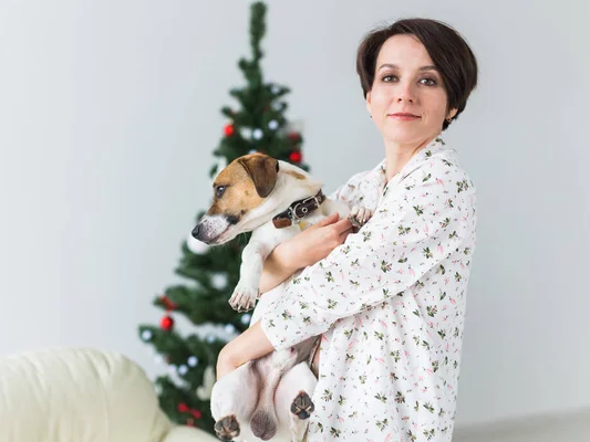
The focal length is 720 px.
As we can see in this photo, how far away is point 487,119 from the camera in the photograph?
4.17 m

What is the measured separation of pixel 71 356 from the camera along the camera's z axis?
7.52 ft

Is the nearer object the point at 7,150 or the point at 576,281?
the point at 7,150

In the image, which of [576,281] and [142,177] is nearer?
[142,177]

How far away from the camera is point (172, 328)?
2931 millimetres

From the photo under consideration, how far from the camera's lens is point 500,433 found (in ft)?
14.0

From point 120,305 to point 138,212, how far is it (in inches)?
18.5

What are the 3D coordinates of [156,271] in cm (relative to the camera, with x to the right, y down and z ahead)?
(-69, 25, 357)

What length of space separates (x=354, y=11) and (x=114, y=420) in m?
2.61

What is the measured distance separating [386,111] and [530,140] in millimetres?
2890

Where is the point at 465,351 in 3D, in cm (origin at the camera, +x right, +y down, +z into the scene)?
(100, 77, 421)

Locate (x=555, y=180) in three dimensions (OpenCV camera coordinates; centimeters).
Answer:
(156, -24, 433)

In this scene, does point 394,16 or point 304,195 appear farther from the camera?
point 394,16

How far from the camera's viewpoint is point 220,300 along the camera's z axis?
282cm

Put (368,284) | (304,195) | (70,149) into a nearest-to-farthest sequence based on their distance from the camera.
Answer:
(368,284) < (304,195) < (70,149)

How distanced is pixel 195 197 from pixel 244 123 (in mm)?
920

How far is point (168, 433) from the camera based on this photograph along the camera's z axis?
8.00 feet

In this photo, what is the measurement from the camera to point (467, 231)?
1.52m

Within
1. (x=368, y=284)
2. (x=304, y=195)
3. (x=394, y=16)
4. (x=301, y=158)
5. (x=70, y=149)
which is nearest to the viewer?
(x=368, y=284)

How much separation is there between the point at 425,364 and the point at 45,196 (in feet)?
7.67

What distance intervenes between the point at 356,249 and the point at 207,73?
2319 mm

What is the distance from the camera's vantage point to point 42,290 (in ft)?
11.0

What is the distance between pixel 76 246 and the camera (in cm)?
339
